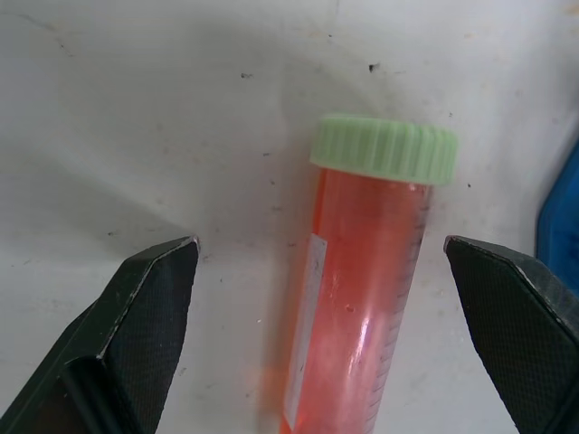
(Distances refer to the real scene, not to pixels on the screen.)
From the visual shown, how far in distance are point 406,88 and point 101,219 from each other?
0.091 meters

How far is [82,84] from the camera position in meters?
0.085

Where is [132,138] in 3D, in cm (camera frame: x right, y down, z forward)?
(-4.0, -2.0, 9.1)

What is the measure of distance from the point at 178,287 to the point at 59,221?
0.039 metres

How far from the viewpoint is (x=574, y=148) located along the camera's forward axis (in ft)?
0.378

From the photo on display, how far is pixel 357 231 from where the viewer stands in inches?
3.44

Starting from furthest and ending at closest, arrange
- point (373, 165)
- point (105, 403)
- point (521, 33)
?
point (521, 33) > point (373, 165) > point (105, 403)

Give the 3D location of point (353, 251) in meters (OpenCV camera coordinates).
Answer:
(0.016, 0.009, 0.089)

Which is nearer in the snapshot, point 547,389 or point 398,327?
point 547,389

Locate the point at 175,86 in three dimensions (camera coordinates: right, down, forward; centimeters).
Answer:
(-2.9, -3.3, 8.9)

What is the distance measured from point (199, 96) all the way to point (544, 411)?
0.099 meters

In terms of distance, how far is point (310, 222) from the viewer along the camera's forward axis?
106 mm

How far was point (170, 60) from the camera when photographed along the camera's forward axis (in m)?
0.087

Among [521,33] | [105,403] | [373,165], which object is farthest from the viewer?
[521,33]

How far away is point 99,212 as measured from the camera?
95 mm

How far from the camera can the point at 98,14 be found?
8.2 cm

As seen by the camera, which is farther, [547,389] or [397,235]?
[397,235]

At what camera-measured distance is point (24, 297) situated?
0.098 metres

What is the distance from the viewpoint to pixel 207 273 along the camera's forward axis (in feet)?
0.346

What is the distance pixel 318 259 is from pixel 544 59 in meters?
0.090

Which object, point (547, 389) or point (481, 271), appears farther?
point (481, 271)

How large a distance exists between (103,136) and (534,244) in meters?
0.140
